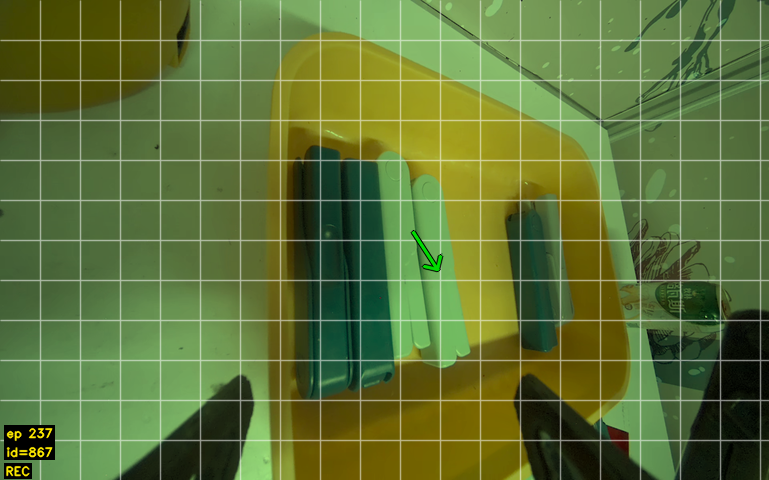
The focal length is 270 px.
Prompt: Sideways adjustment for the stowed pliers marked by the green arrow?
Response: 1.7 inches to the right, approximately.

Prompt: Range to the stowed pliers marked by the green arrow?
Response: About 8.3 inches.

